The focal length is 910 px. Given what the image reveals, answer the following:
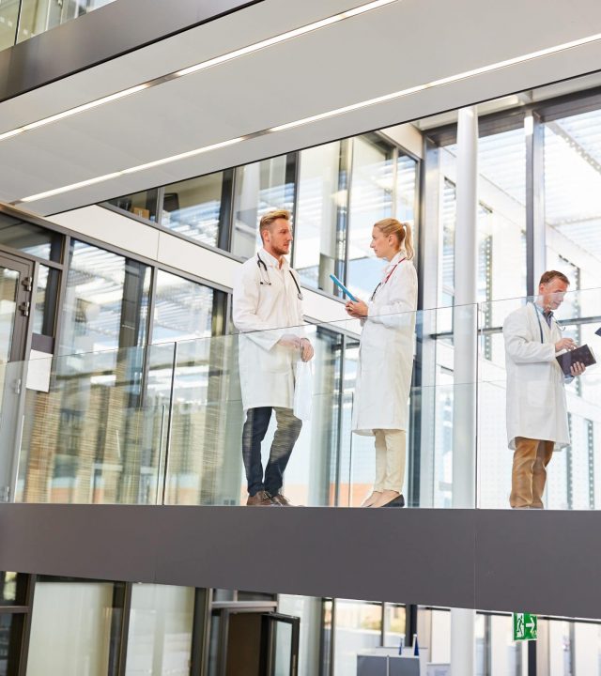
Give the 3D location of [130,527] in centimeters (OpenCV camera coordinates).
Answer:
(-104, 116, 556)

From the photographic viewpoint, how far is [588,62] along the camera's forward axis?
5.53 meters

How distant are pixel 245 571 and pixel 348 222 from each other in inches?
325

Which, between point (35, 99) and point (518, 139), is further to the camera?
point (518, 139)

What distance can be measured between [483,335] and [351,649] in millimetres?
8315

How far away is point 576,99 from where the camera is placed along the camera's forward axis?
12.6 m

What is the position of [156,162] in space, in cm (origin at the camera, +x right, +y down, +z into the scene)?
(-116, -142, 733)

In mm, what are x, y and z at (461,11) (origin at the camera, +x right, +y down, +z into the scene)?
(880, -1782, 4953)

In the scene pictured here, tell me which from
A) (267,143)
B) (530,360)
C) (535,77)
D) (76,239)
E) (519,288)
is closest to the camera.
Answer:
(530,360)

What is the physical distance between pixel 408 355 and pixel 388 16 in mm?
1919

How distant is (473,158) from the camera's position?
1062cm

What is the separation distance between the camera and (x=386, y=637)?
12430mm

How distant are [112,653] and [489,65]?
625cm

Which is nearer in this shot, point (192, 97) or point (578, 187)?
point (192, 97)

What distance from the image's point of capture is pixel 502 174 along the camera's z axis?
1334cm

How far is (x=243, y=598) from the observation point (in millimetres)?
10297

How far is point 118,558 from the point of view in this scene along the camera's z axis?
555cm

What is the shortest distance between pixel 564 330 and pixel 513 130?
374 inches

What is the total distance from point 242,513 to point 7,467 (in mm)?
2312

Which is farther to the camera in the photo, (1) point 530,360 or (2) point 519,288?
(2) point 519,288

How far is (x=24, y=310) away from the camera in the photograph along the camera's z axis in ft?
26.8

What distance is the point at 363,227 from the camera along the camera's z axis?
12898 mm

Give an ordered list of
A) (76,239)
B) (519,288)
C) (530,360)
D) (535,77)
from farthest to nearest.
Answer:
(519,288), (76,239), (535,77), (530,360)
